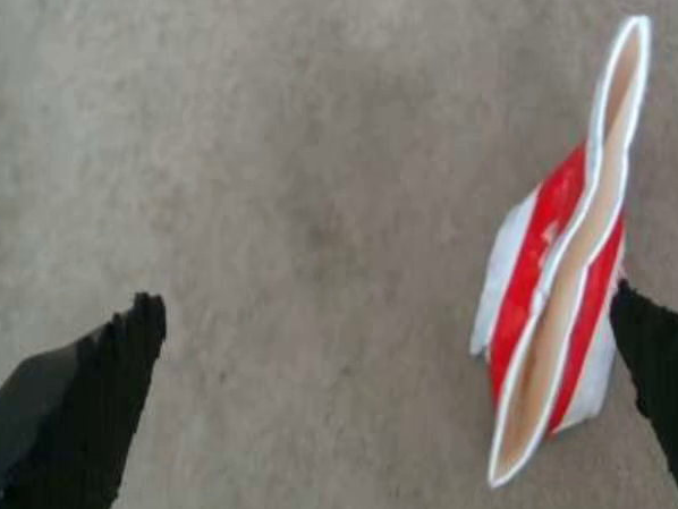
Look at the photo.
From the camera, how far is the surface at (352, 144)?
Answer:
Close to 38.1 cm.
Determine whether the surface at (218, 92) is positioned farther from the camera than the surface at (286, 390).
Answer:
Yes
What is the distance between the camera and the surface at (140, 83)?
Answer:
Roughly 45.8 cm.
depth of the surface at (405, 455)
Answer:
It's 32.0 cm away.
Give an estimate of the distance between the surface at (405, 455) and the surface at (218, 92).
Answer:
About 24.8 cm apart.
